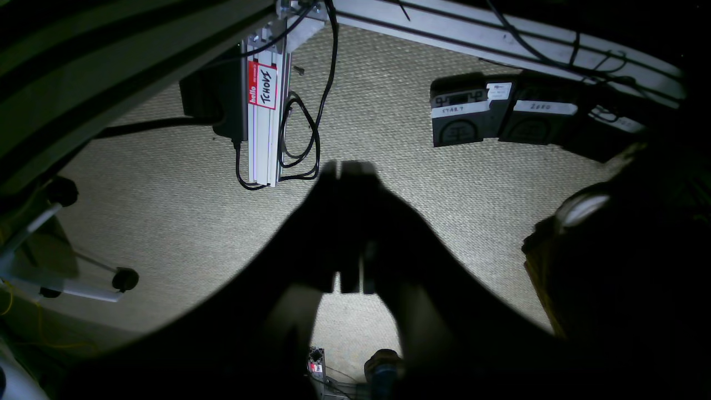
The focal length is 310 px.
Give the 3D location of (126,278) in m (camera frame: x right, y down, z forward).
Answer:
(-0.795, 0.269, 1.051)

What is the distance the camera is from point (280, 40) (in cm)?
45.6

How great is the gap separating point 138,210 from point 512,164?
95.9 centimetres

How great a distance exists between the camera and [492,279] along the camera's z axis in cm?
87.8

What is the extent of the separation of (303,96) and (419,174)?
294 mm

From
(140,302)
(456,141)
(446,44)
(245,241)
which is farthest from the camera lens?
(140,302)

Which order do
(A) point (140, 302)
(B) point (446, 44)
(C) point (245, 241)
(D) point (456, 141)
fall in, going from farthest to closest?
(A) point (140, 302), (C) point (245, 241), (D) point (456, 141), (B) point (446, 44)

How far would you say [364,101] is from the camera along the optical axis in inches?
23.12

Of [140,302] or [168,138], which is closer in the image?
[168,138]

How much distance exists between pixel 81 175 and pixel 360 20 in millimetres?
816

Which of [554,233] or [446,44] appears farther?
[554,233]

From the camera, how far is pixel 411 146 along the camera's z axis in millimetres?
636

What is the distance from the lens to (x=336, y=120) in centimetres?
61.7

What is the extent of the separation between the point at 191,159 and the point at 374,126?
445 mm

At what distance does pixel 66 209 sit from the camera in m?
0.864

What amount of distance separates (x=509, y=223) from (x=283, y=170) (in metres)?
0.557

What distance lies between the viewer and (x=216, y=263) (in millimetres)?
961

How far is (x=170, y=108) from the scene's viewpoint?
67.1 centimetres

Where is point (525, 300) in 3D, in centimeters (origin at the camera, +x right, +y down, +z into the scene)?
(52.4, 30.7, 93.5)

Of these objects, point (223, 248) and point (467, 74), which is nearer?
point (467, 74)

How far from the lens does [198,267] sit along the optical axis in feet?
3.218

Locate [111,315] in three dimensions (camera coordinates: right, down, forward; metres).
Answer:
(-1.001, 0.472, 1.235)

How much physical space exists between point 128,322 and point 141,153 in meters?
0.930
